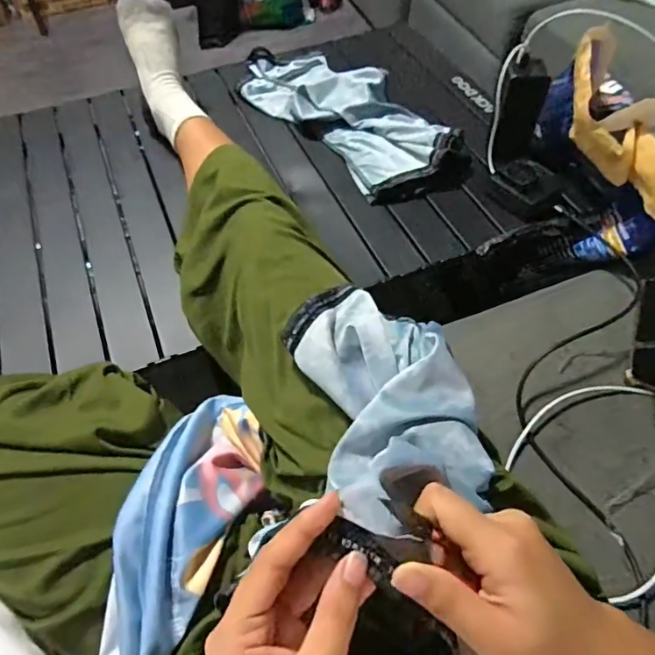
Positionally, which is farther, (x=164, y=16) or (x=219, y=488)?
(x=164, y=16)

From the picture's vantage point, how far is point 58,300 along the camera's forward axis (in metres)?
0.616

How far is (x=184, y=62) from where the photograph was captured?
6.061 ft

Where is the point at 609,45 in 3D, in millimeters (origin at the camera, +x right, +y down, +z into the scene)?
(367, -367, 659)

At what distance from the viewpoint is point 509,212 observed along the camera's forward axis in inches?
27.29

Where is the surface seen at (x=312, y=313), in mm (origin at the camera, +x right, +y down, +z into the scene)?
(-14, -13, 450)

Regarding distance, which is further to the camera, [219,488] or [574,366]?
[574,366]

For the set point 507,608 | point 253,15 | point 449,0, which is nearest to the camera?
point 507,608

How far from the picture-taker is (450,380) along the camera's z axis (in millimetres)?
421

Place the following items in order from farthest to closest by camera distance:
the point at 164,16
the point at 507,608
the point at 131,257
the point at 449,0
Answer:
the point at 449,0 → the point at 164,16 → the point at 131,257 → the point at 507,608

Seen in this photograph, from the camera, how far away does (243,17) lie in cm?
183.6

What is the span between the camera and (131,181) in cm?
75.5

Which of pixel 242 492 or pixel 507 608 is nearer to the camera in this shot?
pixel 507 608

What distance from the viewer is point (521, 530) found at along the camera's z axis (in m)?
0.248

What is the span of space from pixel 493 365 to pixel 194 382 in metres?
0.355

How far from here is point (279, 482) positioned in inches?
17.97

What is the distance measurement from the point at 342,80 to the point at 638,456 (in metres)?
0.651

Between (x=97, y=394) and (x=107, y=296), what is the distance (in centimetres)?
20.2

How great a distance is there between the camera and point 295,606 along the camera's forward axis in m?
0.248

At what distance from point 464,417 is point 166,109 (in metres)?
0.605

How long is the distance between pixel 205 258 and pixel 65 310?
0.199 meters

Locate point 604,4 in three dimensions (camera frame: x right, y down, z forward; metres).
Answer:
(0.630, -0.735, 1.153)

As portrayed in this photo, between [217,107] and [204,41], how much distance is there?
124.3cm
